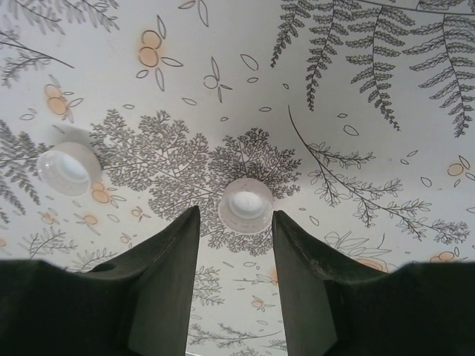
The axial distance from the jaws to the whitish cap is 11 mm.
To line the gripper up with the whitish cap, it needs to move 6 mm to the right.
